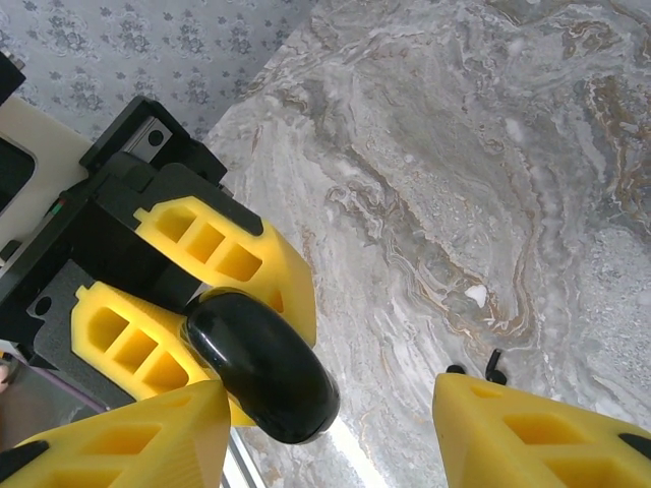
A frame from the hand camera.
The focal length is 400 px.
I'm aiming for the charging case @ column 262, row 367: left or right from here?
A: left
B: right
A

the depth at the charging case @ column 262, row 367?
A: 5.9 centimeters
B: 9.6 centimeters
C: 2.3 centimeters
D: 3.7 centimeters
B

